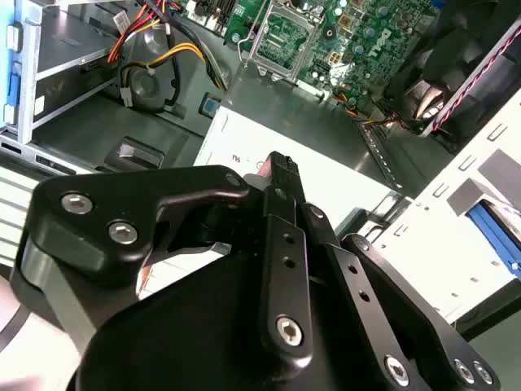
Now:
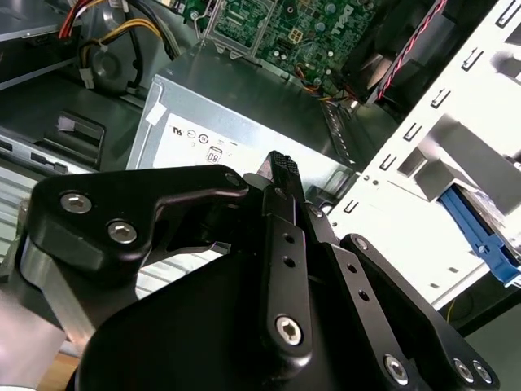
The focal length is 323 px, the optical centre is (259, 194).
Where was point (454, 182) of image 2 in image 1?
[483, 197]
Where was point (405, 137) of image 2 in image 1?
[460, 167]
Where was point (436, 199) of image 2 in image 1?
[464, 214]
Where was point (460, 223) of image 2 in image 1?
[491, 239]
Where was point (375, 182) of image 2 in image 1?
[426, 208]
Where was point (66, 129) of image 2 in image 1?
[126, 155]
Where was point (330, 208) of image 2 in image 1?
[381, 231]
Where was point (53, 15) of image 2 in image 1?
[98, 38]
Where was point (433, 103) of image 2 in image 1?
[490, 137]
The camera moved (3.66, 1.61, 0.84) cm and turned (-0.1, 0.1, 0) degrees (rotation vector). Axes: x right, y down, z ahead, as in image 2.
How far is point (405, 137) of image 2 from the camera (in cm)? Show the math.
Match in image 1: (460, 167)
Lens distortion: small
Without the rotation = (460, 167) rotated by (0.1, -0.1, 0) degrees = (459, 166)
Parallax in x = 459 - 405 = 54 px
Pixels from centre = 459 - 259 = 200 px
Depth = (focal length * move right - pixels from centre * move ahead) / parallax = (323 * 3.66 - 200 * 0.84) / 54 = (1182.18 - 168) / 54 = 1014.18 / 54 = 18.8 cm
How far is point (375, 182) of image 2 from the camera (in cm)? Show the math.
Match in image 1: (426, 208)
Lens distortion: small
Without the rotation = (426, 208) rotated by (0.1, -0.1, 0) degrees = (425, 207)
Parallax in x = 425 - 375 = 50 px
Pixels from centre = 425 - 259 = 166 px
Depth = (focal length * move right - pixels from centre * move ahead) / parallax = (323 * 3.66 - 166 * 0.84) / 50 = (1182.18 - 139.44) / 50 = 1042.74 / 50 = 20.9 cm
